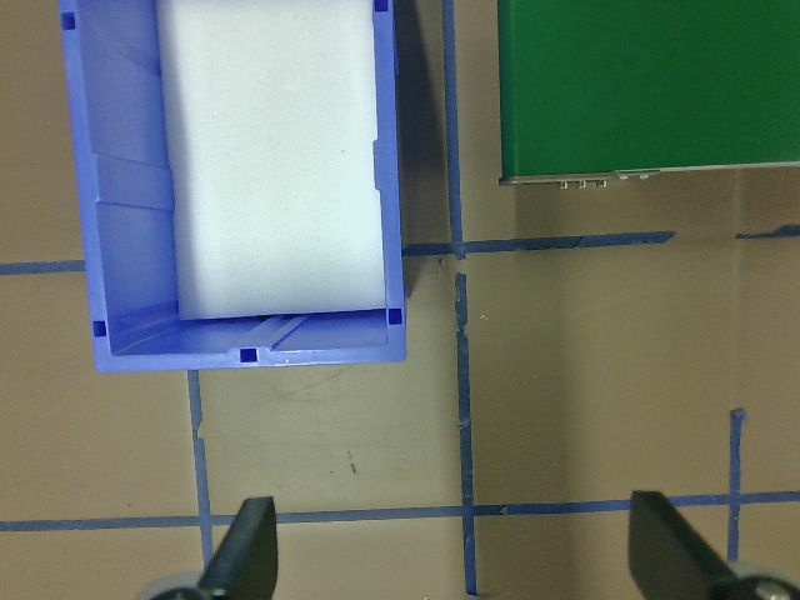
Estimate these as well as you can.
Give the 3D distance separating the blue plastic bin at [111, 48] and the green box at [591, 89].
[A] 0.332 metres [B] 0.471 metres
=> A
